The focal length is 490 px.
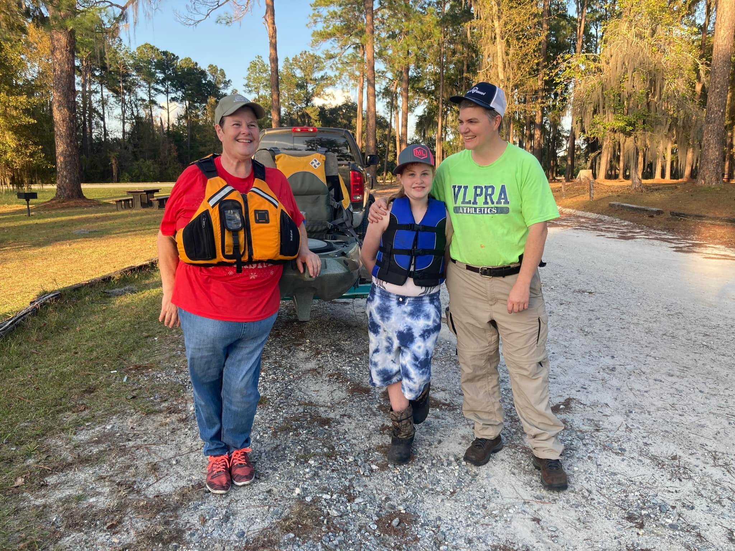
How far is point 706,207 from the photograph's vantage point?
1445 cm

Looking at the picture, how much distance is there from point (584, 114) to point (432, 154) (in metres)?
20.5

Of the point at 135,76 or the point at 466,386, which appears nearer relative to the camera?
the point at 466,386

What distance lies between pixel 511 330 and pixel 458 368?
168 cm

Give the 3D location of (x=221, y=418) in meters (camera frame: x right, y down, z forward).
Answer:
(-0.82, 0.81, 2.75)

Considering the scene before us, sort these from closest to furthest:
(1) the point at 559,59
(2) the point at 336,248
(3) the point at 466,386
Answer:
1. (3) the point at 466,386
2. (2) the point at 336,248
3. (1) the point at 559,59

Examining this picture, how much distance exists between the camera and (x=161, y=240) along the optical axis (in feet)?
8.18

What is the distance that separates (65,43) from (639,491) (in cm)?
2092

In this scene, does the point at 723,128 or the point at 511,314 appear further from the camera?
the point at 723,128

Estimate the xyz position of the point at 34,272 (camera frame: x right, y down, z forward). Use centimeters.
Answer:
(-513, -4, 749)

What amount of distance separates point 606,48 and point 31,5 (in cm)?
1998

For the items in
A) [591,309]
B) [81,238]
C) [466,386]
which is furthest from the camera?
[81,238]

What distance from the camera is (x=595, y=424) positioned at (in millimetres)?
3271

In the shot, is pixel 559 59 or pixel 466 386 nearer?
pixel 466 386

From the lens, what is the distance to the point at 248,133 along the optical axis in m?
2.39

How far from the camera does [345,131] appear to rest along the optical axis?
797 cm

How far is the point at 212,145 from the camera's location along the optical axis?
53.8 m

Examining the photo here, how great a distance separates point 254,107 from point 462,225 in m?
1.28

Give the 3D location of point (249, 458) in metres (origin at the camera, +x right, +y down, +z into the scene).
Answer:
(-0.70, 1.10, 2.92)

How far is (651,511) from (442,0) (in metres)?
41.4

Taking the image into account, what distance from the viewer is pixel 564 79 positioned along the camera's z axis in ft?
65.5

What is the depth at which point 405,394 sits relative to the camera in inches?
113

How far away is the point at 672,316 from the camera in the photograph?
218 inches
